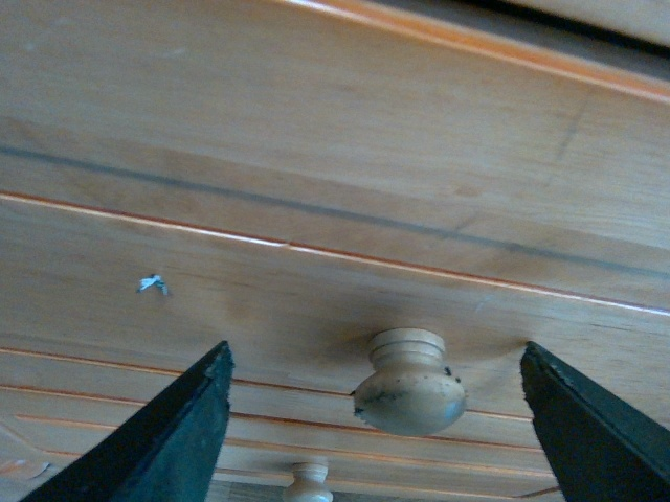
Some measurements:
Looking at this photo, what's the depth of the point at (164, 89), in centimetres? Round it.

Approx. 6 cm.

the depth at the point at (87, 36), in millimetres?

Approx. 52 mm.

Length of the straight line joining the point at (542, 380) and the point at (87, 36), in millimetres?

Approx. 98 mm.

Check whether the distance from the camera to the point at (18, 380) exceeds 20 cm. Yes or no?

No.

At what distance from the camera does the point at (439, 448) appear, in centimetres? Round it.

Approx. 18 cm.

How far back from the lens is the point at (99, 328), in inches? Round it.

Approx. 4 in.

